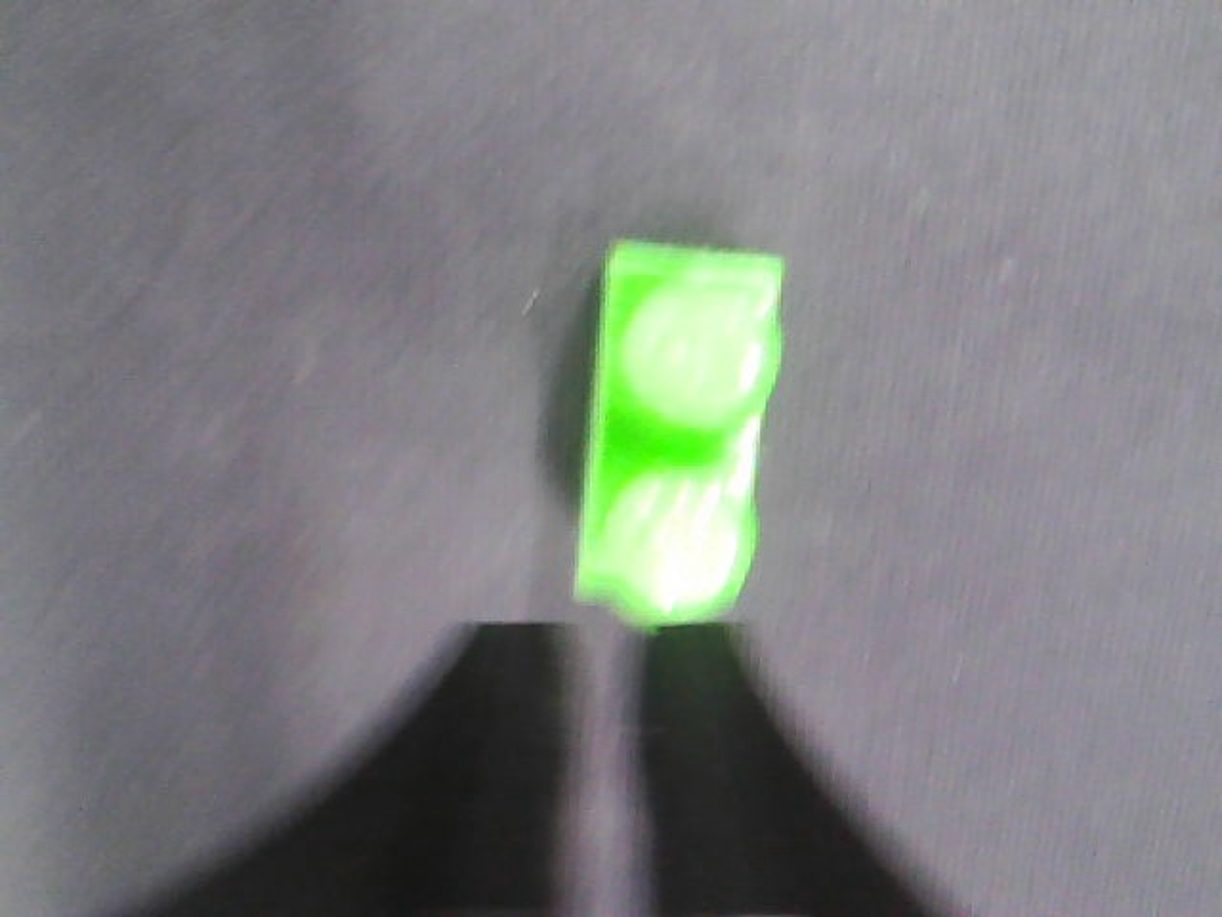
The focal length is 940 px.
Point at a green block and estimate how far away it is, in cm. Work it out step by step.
Location: (690, 329)
Edges: (588, 429), (758, 445)
Size in the image = sqrt((758 - 588)^2 + (445 - 429)^2) = 171 px
Actual size ≈ 3.0 cm
Distance from the camera = focal length * actual size / size in the image = 940 * 3.0 / 171 = 16.5 cm
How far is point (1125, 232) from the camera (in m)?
0.190
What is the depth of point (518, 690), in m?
0.089
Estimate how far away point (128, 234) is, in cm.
19.1
